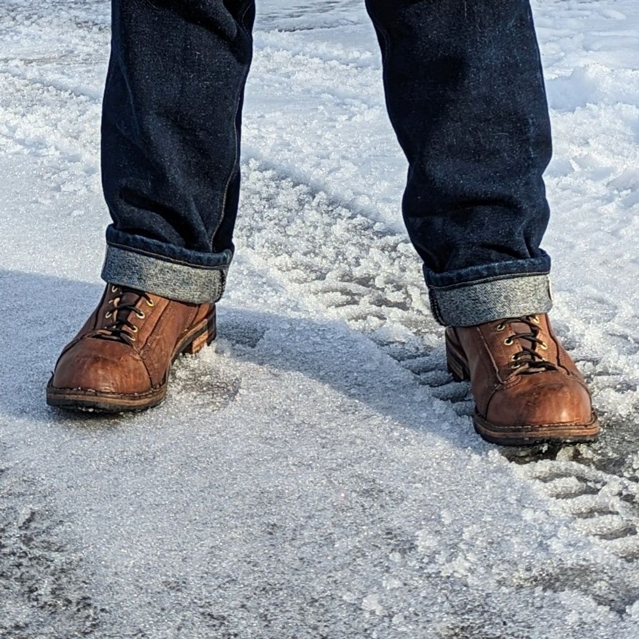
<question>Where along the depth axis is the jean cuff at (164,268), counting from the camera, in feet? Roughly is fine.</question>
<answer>around 5 feet</answer>
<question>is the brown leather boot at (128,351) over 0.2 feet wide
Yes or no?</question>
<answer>yes</answer>
